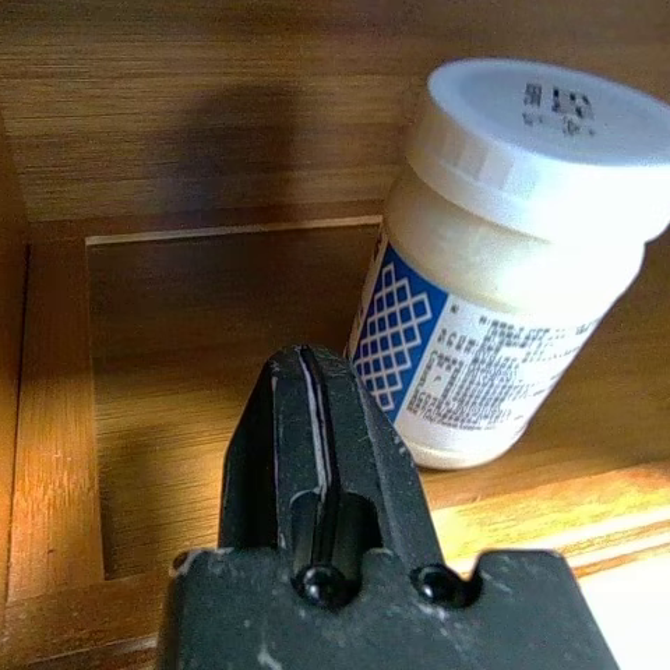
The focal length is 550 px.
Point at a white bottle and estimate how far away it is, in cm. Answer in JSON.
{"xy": [545, 170], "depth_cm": 10.4}
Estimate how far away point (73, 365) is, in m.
0.197
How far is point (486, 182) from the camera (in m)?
0.110
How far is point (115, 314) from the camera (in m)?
0.221
